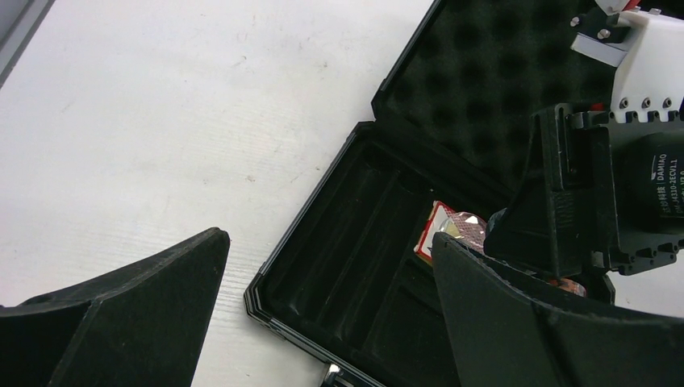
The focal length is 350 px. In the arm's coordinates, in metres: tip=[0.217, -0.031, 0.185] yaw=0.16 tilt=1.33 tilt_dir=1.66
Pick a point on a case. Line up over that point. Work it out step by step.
Case: at (340, 293)
Spot straight below the gripper: (278, 293)
Gap right in the picture ≈ 0.058 m
Gap up in the picture ≈ 0.006 m
Picture right, in the arm's axes = (cos(yaw), sin(yaw)) = (cos(0.16), sin(0.16)) = (0.987, 0.159)
Picture up, in the arm's axes = (-sin(yaw), cos(yaw)) = (-0.159, 0.987)
Move = gap right × picture right + gap up × picture up = 0.058 × (0.987, 0.159) + 0.006 × (-0.159, 0.987) = (0.056, 0.015) m
Goal = tip + move = (0.217, -0.031) + (0.056, 0.015) = (0.273, -0.016) m
Length of the move = √(0.056² + 0.015²) = 0.058 m
Lined up already (within 0.02 m)? 0.058 ≥ 0.02, so no
